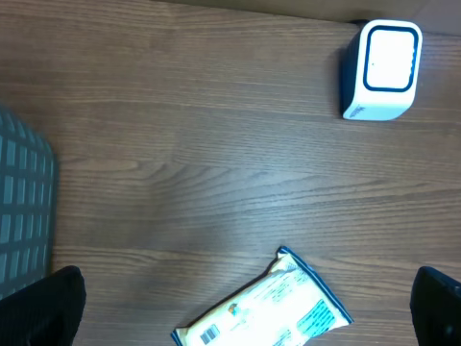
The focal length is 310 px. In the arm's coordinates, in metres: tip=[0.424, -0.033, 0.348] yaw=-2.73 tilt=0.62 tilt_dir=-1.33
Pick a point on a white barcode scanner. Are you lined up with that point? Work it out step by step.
White barcode scanner: at (380, 61)
Going straight down, the gripper lands at: (211, 234)
Error right in the image ≈ 0.220 m
Error up in the image ≈ 0.232 m
Image right, in the arm's axes = (cos(yaw), sin(yaw)) = (cos(-2.73), sin(-2.73)) = (-0.916, -0.400)
Image up, in the arm's axes = (-sin(yaw), cos(yaw)) = (0.400, -0.916)
Move = error right × image right + error up × image up = 0.220 × (-0.916, -0.400) + 0.232 × (0.400, -0.916) = (-0.109, -0.301) m
New position = tip + move = (0.424, -0.033) + (-0.109, -0.301) = (0.315, -0.334) m
Distance to move = √((-0.109)² + (-0.301)²) = 0.320 m
Lined up (within 0.02 m)? 0.320 ≥ 0.02, so no
